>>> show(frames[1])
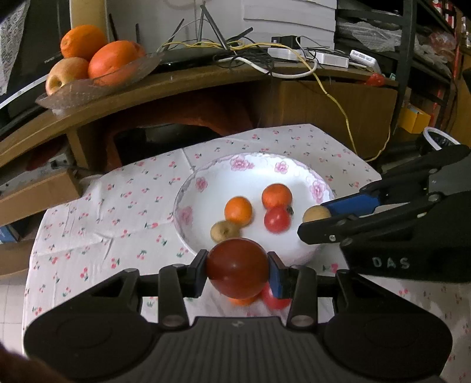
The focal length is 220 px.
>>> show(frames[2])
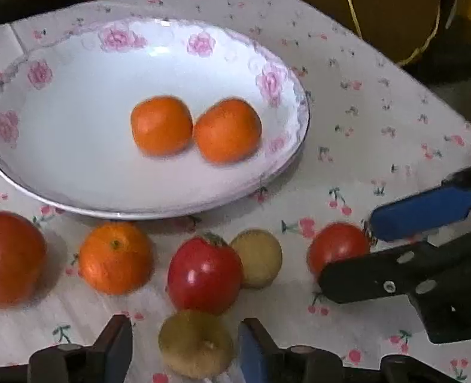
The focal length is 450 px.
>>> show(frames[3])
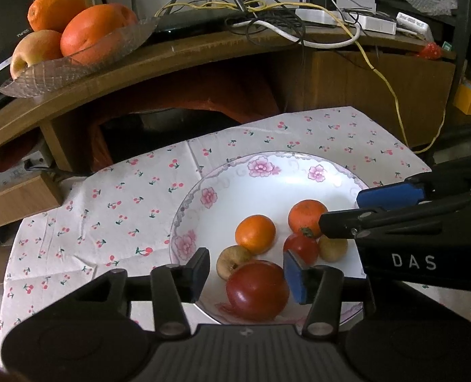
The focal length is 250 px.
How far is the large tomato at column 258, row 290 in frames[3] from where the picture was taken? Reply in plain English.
Along the camera's viewing axis, the large tomato at column 258, row 290 in frames[3] is 14.5 centimeters out.

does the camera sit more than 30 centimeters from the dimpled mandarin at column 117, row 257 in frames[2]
no

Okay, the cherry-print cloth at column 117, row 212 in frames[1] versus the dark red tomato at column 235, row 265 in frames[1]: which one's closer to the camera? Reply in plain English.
In the comparison between the cherry-print cloth at column 117, row 212 in frames[1] and the dark red tomato at column 235, row 265 in frames[1], the closer to the camera is the dark red tomato.

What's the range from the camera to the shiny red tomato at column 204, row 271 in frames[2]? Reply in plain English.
From where the picture was taken, the shiny red tomato at column 204, row 271 in frames[2] is about 17.3 centimeters away.

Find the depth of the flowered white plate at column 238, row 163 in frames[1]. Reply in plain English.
Along the camera's viewing axis, the flowered white plate at column 238, row 163 in frames[1] is 30.6 centimeters out.

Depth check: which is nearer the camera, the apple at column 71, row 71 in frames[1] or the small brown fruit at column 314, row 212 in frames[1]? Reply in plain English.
Between the apple at column 71, row 71 in frames[1] and the small brown fruit at column 314, row 212 in frames[1], the one that comes first in depth is the small brown fruit.

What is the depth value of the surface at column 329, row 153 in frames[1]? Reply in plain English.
The surface at column 329, row 153 in frames[1] sits 36.1 centimeters from the camera.

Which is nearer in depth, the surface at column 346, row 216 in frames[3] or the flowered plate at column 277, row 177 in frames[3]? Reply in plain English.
Of the surface at column 346, row 216 in frames[3] and the flowered plate at column 277, row 177 in frames[3], the shallower in depth is the surface at column 346, row 216 in frames[3].

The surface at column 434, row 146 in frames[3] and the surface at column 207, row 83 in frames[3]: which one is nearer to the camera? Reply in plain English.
Looking at the surface at column 434, row 146 in frames[3] and the surface at column 207, row 83 in frames[3], the camera sits closer to the surface at column 207, row 83 in frames[3].

